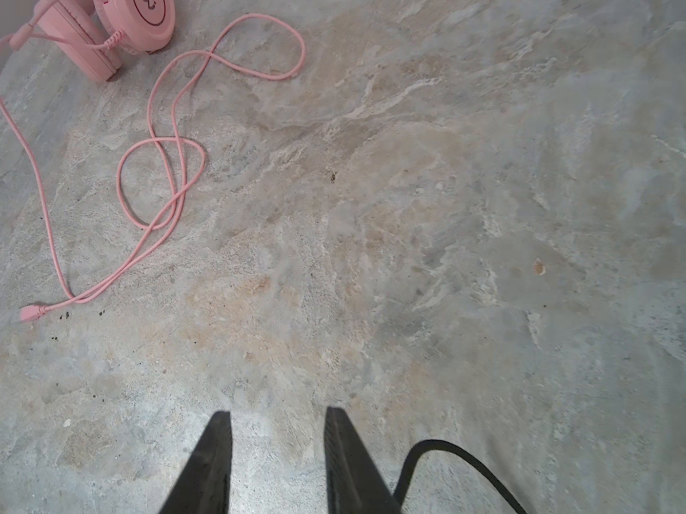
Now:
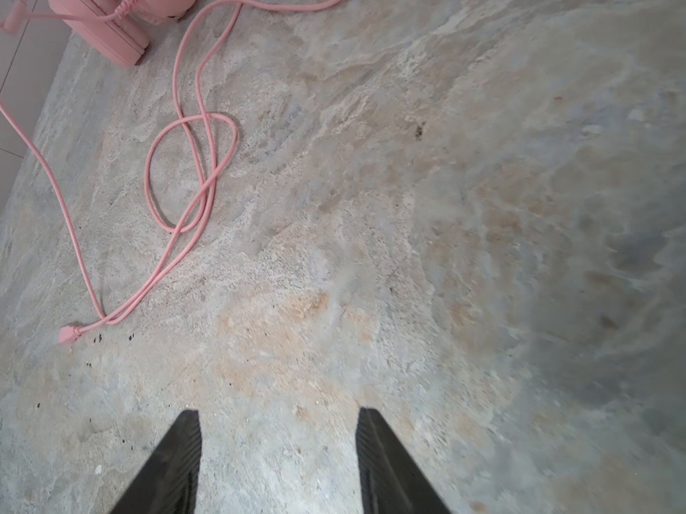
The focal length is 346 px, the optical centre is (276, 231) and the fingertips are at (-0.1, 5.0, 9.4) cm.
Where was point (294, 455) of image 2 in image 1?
[243, 384]
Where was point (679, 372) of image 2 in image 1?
[445, 315]
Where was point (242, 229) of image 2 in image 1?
[207, 230]
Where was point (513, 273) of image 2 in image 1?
[378, 266]
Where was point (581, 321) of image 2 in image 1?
[407, 291]
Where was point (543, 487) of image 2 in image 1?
[385, 379]
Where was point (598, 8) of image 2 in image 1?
[427, 124]
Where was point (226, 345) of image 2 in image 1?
[192, 315]
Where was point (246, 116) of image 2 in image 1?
[212, 145]
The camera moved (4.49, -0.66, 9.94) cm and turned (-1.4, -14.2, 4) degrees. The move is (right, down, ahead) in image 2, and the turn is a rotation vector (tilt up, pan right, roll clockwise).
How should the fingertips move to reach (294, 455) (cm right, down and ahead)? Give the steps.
In image 1: (243, 384)
Lens distortion: small
Corrected for the turn = (243, 384) rotated by (1.4, 14.2, -4) degrees = (340, 374)
Disparity in y = 374 - 455 = -81 px
Pixels from centre = 374 - 231 = 143 px
Depth = (focal length × move down - pixels from centre × move ahead) / disparity = (346 × (-0.66) - 143 × 9.94) / (-81) = (-228.36 - 1421.42) / (-81) = -1649.78 / (-81) = 20.4 cm
Right of the camera ≈ 1.1 cm
Down from the camera ≈ 12.3 cm
Offset = (right, down, depth) - fingertips = (1.1, 12.3, 20.4) - (-0.1, 5.0, 9.4) = (1.2, 7.3, 11.0) cm
Would the fingertips close on that exact spot? no
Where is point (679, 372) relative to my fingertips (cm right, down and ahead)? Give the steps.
In image 1: (445, 315)
Lens distortion: small
Corrected for the turn = (445, 315) rotated by (1.4, 14.2, -4) degrees = (574, 303)
Disparity in x = 574 - 679 = -105 px
Pixels from centre = 574 - 276 = 298 px
Depth = (focal length × move right - pixels from centre × move ahead) / disparity = (346 × 4.49 - 298 × 9.94) / (-105) = (1553.54 - 2962.12) / (-105) = -1408.58 / (-105) = 13.4 cm
Right of the camera ≈ 15.6 cm
Down from the camera ≈ 5.1 cm
Offset = (right, down, depth) - fingertips = (15.6, 5.1, 13.4) - (-0.1, 5.0, 9.4) = (15.7, 0.1, 4.0) cm
Would the fingertips close on that exact spot? no
